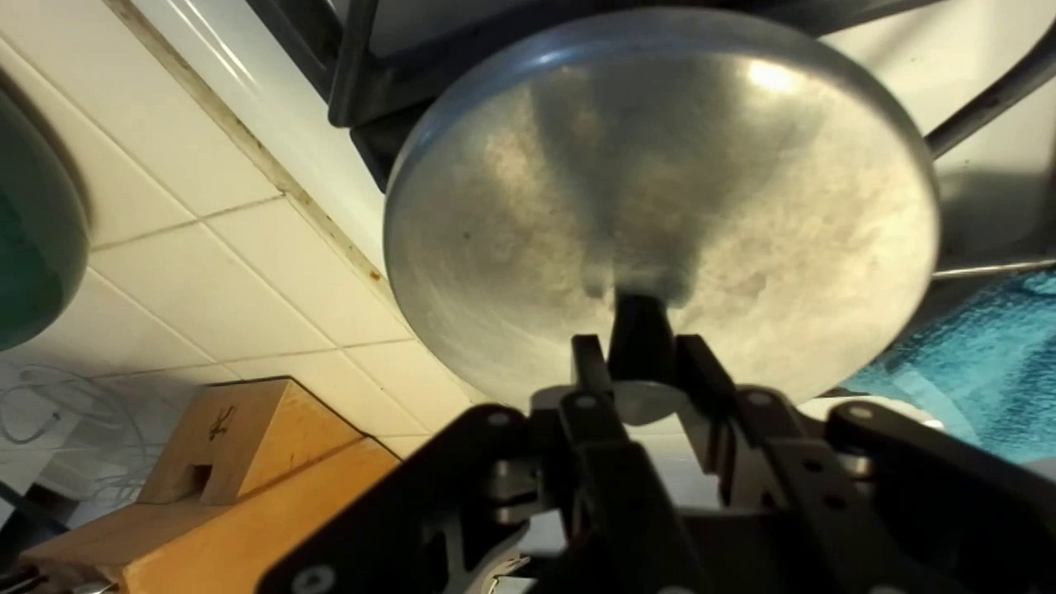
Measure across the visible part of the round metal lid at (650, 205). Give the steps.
Real span ≈ 13.6 cm
Edges: (385, 212), (935, 199)
Span in the image = √((935 − 385)² + (212 − 199)²) = 550 px
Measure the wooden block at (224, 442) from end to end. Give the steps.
Real span ≈ 12.4 cm
Edges: (146, 482), (314, 398)
Span in the image = √((314 − 146)² + (482 − 398)²) = 188 px
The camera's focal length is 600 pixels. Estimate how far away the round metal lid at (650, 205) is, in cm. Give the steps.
Distance from the camera = focal length × real span / span in the image = 600 × 13.6 / 550 = 14.8 cm
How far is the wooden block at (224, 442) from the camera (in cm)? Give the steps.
Distance from the camera = focal length × real span / span in the image = 600 × 12.4 / 188 = 39.6 cm
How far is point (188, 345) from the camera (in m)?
0.406
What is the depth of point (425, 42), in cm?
21.8
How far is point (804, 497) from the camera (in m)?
0.090
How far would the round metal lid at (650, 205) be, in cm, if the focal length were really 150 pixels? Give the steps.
Distance from the camera = focal length × real span / span in the image = 150 × 13.6 / 550 = 3.7 cm
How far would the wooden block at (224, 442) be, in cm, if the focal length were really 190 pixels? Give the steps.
Distance from the camera = focal length × real span / span in the image = 190 × 12.4 / 188 = 12.5 cm
